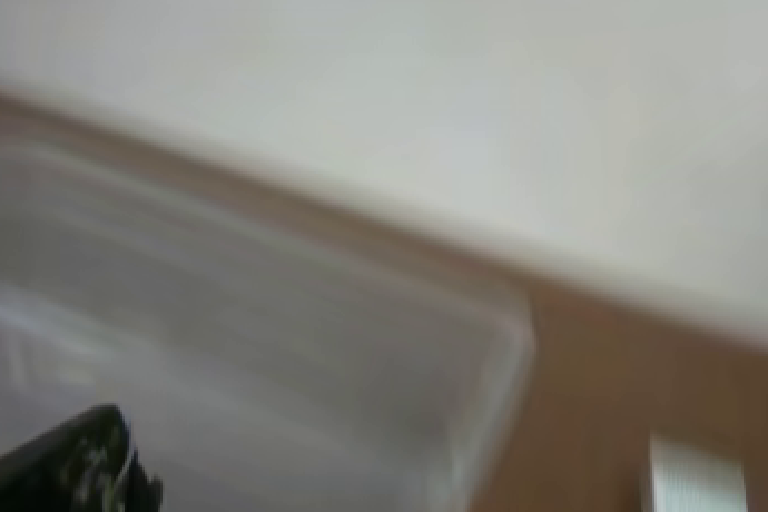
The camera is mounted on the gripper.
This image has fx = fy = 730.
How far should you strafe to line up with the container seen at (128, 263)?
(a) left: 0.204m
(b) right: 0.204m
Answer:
(a)
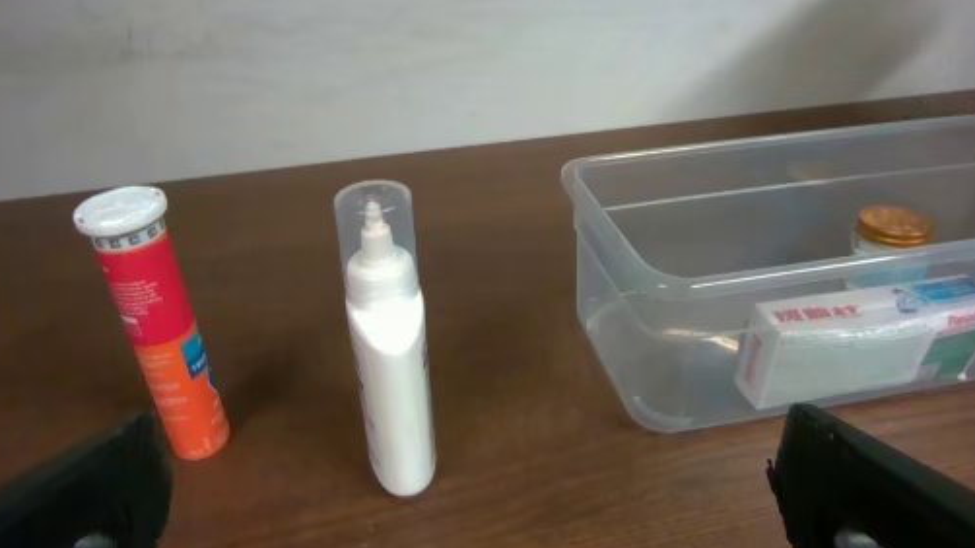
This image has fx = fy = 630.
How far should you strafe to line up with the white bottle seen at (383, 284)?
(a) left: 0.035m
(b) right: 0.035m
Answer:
(a)
